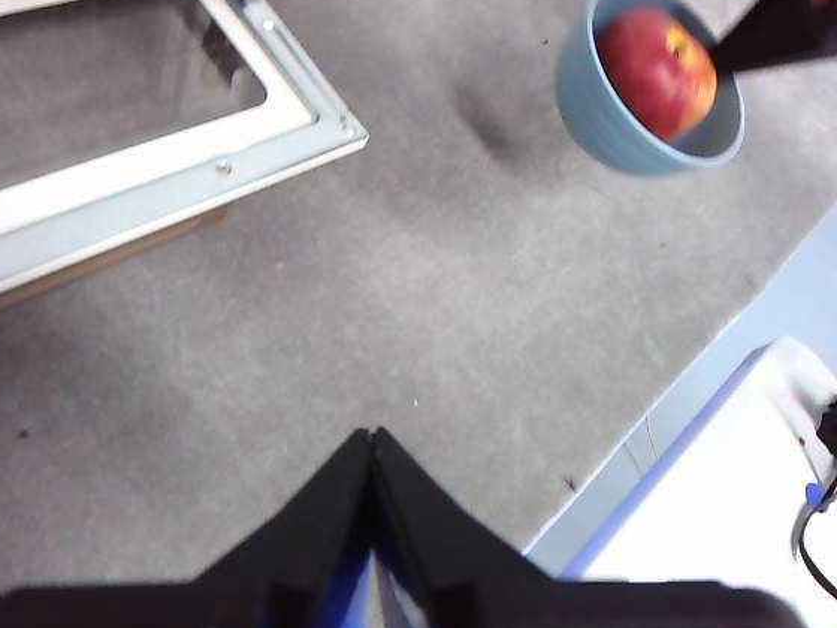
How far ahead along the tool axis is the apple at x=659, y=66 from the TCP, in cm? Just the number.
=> 28.4
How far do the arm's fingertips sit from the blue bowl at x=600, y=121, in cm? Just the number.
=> 30.8
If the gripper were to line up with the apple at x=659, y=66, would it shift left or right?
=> right
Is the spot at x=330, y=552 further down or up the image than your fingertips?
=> down
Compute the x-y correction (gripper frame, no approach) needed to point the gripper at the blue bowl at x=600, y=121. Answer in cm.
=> 12.4 to the right, then 3.9 up
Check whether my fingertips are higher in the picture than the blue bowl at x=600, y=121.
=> no
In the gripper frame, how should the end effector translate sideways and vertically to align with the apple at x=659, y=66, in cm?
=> 15.4 to the right, then 6.7 up
